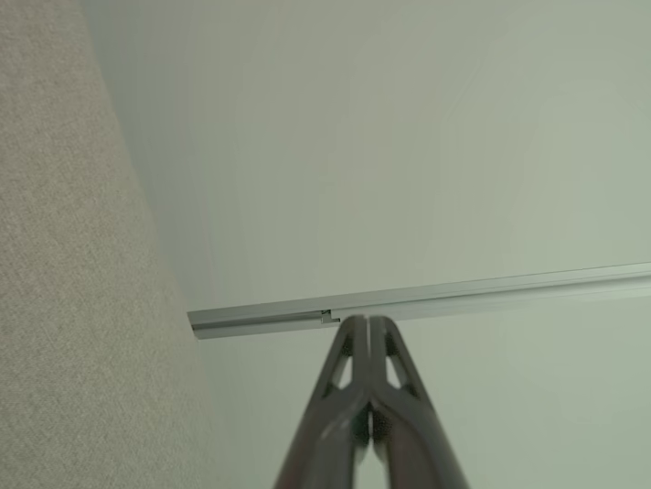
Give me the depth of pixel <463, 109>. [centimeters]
~66.4 cm.

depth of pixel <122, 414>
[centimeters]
~30.0 cm.

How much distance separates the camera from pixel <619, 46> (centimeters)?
~61.6 cm.

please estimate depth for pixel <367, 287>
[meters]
~0.792 m.

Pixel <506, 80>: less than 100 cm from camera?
Yes.

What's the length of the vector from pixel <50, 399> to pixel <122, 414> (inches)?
~2.8 in.

